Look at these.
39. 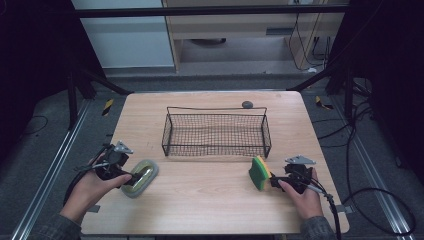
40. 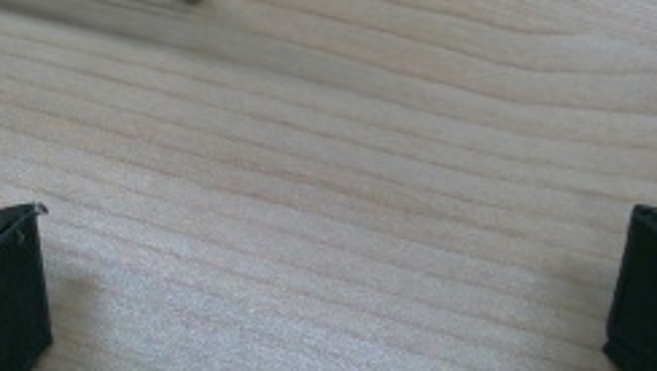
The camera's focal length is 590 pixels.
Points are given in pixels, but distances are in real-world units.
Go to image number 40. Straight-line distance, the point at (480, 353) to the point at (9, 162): 9.0 cm.
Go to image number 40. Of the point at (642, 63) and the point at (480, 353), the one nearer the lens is the point at (480, 353).
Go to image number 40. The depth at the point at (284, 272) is 9.9 cm.
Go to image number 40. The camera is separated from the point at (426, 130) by 11.4 cm.
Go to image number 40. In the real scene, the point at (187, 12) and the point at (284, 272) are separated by 6.2 cm, point to point.
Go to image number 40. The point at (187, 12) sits 12.4 cm from the camera.
